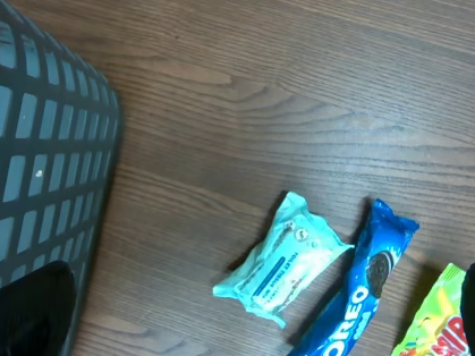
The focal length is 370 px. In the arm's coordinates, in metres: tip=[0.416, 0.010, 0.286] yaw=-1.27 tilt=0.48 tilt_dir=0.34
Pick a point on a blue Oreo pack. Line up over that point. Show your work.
Blue Oreo pack: pixel (331, 338)
Going straight down, the gripper lands at: (267, 191)
Error right in the image ≈ 0.061 m
Error up in the image ≈ -0.133 m
Image right, in the arm's axes = (cos(yaw), sin(yaw)) = (cos(-1.27), sin(-1.27)) = (0.296, -0.955)
Image up, in the arm's axes = (-sin(yaw), cos(yaw)) = (0.955, 0.296)
Move = error right × image right + error up × image up = 0.061 × (0.296, -0.955) + (-0.133) × (0.955, 0.296) = (-0.109, -0.098) m
Goal = tip + move = (0.416, 0.010) + (-0.109, -0.098) = (0.307, -0.088) m
Distance to move = √((-0.109)² + (-0.098)²) = 0.147 m
Already lined up (within 0.02 m)? 0.147 ≥ 0.02, so no
